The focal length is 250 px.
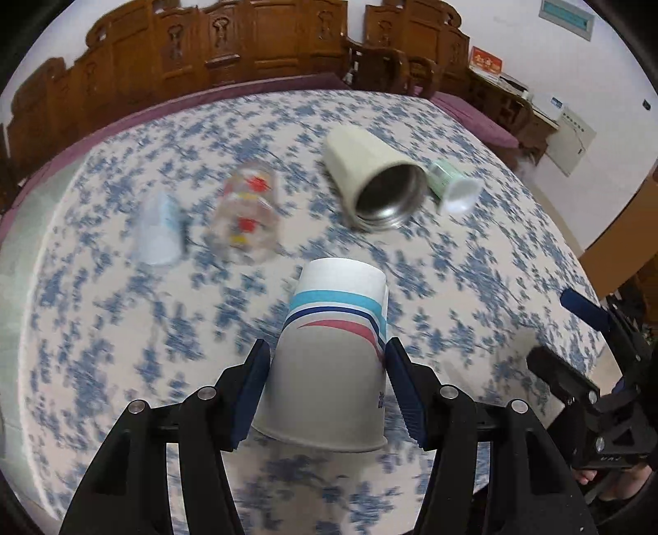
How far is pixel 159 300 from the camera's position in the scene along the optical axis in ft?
0.693

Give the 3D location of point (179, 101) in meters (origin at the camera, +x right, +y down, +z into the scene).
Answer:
(-0.633, -0.757, 0.736)

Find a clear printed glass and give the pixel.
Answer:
(247,217)

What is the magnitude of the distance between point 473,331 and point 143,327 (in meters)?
0.333

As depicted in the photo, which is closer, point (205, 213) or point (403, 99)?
point (205, 213)

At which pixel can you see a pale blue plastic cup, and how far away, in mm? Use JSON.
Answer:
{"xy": [158, 234], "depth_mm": 203}

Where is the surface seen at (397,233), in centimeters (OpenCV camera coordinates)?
(8.0, -5.4, 28.1)

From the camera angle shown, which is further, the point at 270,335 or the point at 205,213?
the point at 205,213

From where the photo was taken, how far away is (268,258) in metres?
0.248

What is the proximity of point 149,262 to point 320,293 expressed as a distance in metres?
0.217

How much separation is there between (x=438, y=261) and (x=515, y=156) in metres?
1.232

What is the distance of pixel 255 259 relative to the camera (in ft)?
0.805

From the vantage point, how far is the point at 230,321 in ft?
0.690

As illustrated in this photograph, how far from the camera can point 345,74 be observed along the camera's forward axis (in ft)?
2.927

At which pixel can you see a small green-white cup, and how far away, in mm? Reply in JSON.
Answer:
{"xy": [452, 187], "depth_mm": 276}

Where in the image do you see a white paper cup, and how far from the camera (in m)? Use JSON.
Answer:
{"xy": [333, 350], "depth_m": 0.098}

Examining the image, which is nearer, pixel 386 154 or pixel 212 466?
pixel 212 466

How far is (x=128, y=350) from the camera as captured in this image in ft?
0.592

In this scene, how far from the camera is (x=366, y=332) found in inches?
4.17

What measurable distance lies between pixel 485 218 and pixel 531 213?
6.45 inches

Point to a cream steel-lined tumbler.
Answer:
(370,180)

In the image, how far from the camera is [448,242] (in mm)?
285
